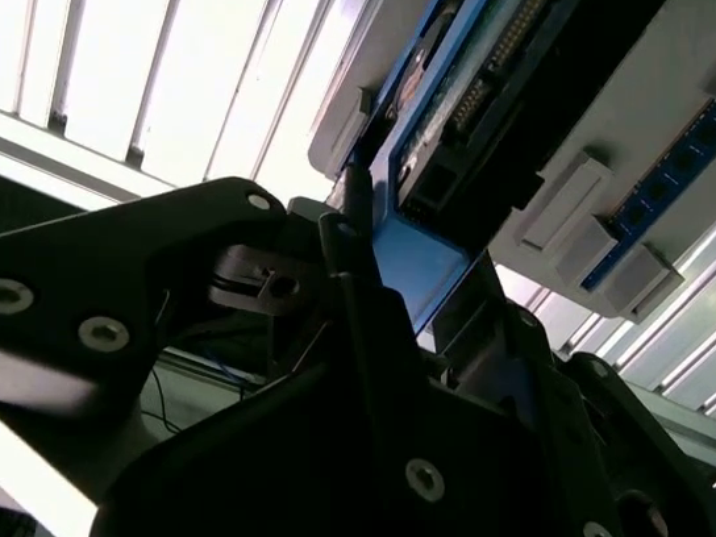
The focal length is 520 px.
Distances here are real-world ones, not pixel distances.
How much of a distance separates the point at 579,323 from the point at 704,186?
4.08 inches

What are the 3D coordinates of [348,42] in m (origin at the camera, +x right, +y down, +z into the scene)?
(-0.004, -0.104, 0.238)

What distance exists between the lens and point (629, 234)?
25.3 cm

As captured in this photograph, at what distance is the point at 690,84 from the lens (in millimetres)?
233

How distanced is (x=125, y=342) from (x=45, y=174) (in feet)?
0.85

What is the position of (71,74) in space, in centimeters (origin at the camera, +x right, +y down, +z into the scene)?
(-13.8, -9.3, 25.1)

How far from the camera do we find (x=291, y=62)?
0.24 m

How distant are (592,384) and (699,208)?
0.21 metres

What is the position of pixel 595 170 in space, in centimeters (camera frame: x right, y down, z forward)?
(11.5, -4.7, 24.8)

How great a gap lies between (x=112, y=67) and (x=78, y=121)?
3.5 centimetres

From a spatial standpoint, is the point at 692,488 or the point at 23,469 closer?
the point at 23,469

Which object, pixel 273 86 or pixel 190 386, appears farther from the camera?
pixel 190 386

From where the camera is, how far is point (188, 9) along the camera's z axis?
23.4 centimetres

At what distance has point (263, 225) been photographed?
0.339 ft

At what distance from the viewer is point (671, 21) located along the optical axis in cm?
22.0

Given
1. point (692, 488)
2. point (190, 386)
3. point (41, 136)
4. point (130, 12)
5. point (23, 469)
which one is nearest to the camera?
point (23, 469)

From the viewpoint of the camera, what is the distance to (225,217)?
0.320 feet

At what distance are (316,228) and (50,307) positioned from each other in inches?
2.29

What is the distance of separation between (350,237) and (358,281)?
18 mm

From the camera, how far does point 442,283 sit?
0.408 ft

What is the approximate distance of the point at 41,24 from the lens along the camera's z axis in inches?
9.43

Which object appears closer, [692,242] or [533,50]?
[533,50]

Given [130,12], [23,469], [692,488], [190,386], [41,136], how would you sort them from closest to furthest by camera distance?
[23,469], [692,488], [130,12], [41,136], [190,386]
